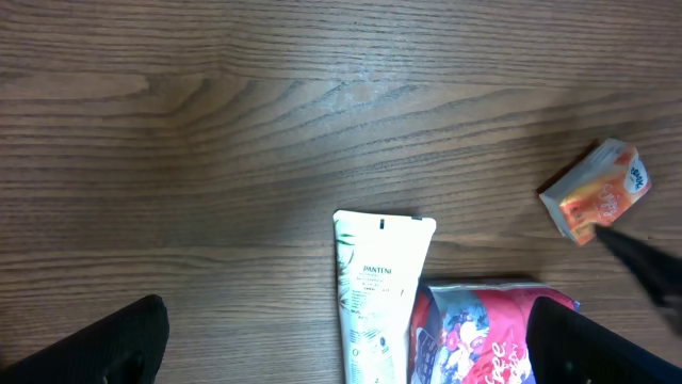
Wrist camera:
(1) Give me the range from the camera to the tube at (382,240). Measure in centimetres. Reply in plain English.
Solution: The depth is 25.8 centimeters.
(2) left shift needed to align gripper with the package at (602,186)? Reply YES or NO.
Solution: NO.
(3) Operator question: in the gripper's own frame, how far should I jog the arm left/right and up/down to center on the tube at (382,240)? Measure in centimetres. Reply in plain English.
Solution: To center the tube at (382,240) on the tool axis, the gripper moves 3.0 centimeters to the right and 7.3 centimeters down.
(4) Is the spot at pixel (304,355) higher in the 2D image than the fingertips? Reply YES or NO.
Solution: NO.
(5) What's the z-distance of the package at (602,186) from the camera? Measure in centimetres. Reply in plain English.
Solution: The depth is 26.2 centimeters.
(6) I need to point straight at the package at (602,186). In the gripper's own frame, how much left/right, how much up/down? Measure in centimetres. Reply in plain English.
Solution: Move the gripper 19.9 centimeters to the right and 3.8 centimeters down.
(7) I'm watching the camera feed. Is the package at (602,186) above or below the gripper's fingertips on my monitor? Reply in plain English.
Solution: The package at (602,186) appears above the gripper's fingertips in the image.
